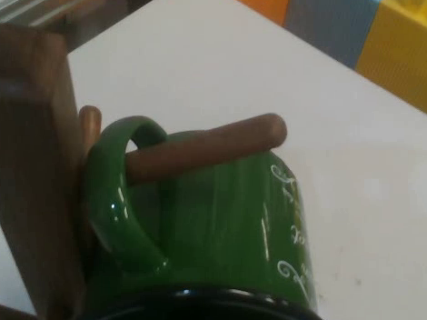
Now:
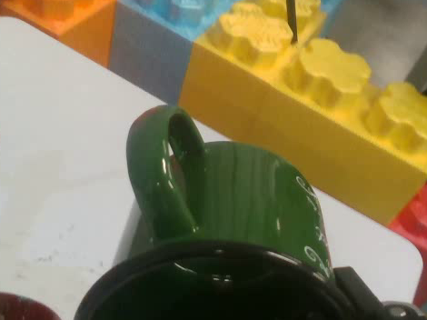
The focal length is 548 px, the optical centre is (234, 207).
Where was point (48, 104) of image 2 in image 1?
[237, 71]
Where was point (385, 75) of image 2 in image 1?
out of view
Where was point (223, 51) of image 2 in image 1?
[414, 11]
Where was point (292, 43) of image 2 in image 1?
out of view
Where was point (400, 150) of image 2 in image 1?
out of view
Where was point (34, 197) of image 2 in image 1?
hidden
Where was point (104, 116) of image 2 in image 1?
[293, 86]
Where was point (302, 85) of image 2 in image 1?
out of view
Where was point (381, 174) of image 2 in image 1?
out of view
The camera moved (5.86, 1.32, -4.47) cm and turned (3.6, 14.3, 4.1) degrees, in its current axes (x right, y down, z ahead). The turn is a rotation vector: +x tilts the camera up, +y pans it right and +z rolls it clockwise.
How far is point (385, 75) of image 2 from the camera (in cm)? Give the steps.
In image 1: out of view, so can't triangulate
Depth by eye ≈ 243.0 cm
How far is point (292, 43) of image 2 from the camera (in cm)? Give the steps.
In image 1: out of view, so can't triangulate
Depth by eye ≈ 112.4 cm
